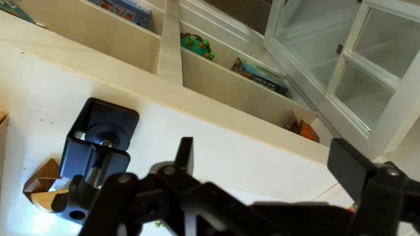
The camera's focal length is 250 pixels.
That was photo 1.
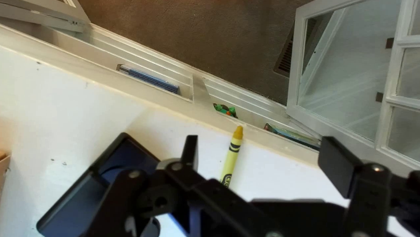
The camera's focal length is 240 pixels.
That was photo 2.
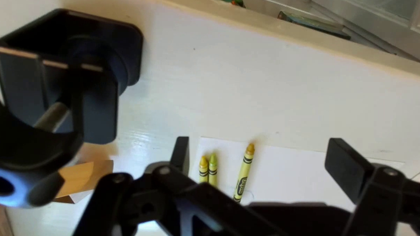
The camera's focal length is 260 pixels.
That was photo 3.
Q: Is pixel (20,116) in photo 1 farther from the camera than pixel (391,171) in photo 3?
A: yes
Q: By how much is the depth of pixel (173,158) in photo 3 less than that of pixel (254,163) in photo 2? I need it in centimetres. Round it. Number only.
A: 8
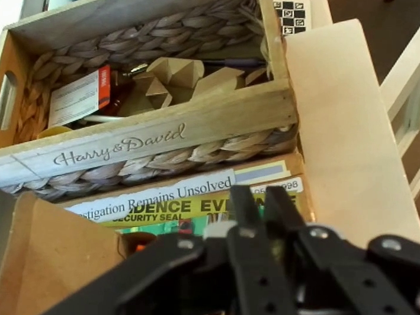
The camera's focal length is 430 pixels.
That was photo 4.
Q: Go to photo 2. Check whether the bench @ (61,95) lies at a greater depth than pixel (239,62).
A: no
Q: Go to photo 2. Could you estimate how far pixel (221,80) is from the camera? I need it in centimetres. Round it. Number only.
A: 122
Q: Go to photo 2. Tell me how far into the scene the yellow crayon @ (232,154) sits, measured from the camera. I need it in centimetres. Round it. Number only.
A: 20
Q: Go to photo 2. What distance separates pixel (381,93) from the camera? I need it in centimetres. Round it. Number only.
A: 65
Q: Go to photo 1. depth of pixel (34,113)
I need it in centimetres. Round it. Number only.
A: 26
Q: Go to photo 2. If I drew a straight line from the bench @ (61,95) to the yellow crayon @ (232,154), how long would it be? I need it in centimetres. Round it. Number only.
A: 14
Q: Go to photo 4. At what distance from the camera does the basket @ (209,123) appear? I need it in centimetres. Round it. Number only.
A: 35
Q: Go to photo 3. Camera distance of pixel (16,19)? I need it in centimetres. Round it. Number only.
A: 17
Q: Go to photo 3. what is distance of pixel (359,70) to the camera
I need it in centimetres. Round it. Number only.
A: 20
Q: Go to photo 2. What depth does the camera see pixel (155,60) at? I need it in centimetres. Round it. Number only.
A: 115
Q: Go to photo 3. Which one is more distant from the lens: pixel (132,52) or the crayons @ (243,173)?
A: crayons @ (243,173)
